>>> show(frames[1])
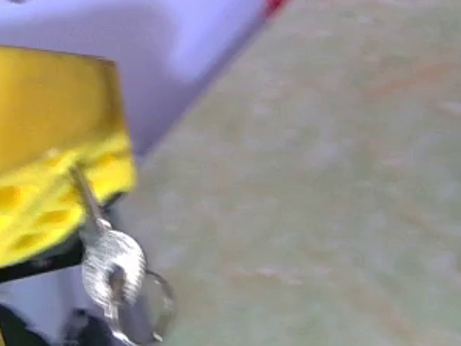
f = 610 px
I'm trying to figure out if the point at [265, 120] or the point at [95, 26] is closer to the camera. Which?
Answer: the point at [265, 120]
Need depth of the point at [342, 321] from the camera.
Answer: 36.2 centimetres
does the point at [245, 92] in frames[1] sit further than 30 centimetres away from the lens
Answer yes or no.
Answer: yes
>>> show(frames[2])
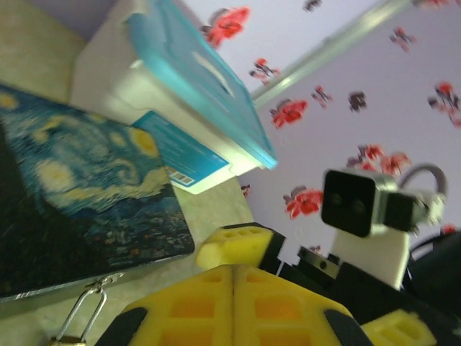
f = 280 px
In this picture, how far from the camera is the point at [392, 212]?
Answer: 17.4 centimetres
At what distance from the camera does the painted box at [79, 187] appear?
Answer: 24.9 centimetres
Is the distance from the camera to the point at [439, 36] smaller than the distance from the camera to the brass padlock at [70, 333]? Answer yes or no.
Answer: no
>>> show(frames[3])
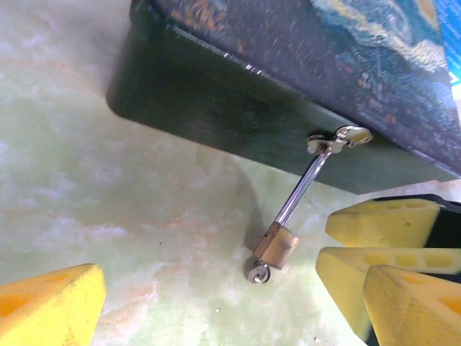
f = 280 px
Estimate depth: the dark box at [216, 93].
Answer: 13.5 centimetres
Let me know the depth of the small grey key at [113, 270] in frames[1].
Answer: 12.4 centimetres
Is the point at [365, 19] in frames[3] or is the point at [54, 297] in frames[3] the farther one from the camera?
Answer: the point at [365, 19] in frames[3]
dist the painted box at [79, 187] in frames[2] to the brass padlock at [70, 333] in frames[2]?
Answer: 13.9 centimetres
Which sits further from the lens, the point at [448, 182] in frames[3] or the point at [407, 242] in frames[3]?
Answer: the point at [448, 182] in frames[3]
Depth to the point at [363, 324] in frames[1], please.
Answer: 35.0 centimetres
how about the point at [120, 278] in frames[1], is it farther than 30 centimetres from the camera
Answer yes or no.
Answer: no
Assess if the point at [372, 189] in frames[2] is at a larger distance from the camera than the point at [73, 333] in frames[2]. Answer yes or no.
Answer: no
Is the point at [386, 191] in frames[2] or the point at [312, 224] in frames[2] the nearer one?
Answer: the point at [386, 191] in frames[2]
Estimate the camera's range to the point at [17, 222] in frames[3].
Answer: 13.1 centimetres
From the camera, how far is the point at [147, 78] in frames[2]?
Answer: 31.8 centimetres
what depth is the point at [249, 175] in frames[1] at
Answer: 51.0 centimetres
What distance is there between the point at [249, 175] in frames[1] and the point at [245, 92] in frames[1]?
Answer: 11.2 centimetres
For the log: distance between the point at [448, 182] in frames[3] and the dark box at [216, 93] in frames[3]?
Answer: 39.5 centimetres
